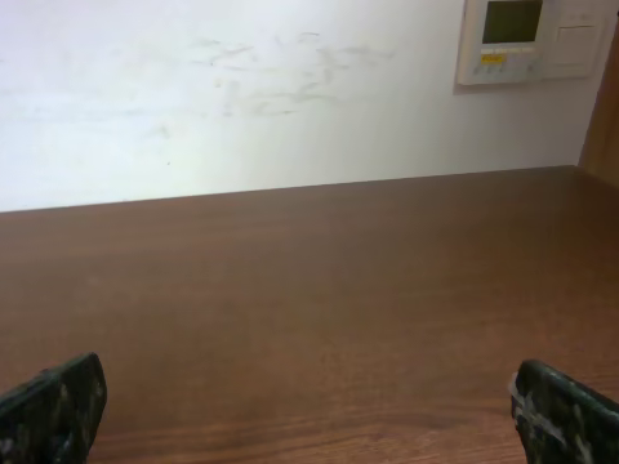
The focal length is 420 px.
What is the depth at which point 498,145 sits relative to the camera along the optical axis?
0.66 metres

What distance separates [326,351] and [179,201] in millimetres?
355

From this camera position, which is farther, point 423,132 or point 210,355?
point 423,132

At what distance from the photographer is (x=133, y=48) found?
51.3cm

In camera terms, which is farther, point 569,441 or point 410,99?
point 410,99

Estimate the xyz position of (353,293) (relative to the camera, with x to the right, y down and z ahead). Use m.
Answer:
(0.043, 0.059, 0.405)

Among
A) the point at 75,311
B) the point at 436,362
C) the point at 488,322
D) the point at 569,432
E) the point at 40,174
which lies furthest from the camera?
the point at 40,174

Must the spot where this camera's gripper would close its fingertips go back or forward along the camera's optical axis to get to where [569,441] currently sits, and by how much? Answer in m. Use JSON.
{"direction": "back", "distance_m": 0.018}

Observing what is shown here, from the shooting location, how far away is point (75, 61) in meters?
0.51

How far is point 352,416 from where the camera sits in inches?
11.23

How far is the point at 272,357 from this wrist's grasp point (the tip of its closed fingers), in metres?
0.25

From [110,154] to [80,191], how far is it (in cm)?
7.2

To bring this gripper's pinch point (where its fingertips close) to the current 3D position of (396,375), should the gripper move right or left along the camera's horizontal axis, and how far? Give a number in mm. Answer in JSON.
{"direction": "right", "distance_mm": 65}

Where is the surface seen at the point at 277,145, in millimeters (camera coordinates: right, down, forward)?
(-45, -125, 600)

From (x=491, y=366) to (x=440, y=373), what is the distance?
0.04m

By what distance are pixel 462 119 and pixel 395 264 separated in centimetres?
30.7

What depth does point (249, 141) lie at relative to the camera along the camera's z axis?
59.1cm

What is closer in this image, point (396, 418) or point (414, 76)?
point (396, 418)

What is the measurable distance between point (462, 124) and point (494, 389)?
0.44 metres

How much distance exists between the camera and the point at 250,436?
274 mm

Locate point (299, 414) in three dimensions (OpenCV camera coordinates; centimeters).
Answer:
(-0.7, 12.6, 28.8)

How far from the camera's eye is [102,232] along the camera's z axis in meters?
0.52

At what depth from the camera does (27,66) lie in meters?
0.50

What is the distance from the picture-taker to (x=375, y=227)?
1.706 ft

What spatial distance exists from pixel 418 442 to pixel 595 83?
63.7 cm

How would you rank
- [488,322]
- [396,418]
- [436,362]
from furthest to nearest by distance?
[488,322] → [436,362] → [396,418]

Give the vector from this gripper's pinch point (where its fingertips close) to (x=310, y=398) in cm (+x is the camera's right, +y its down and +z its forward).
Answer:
(0.0, 8.5, 20.5)
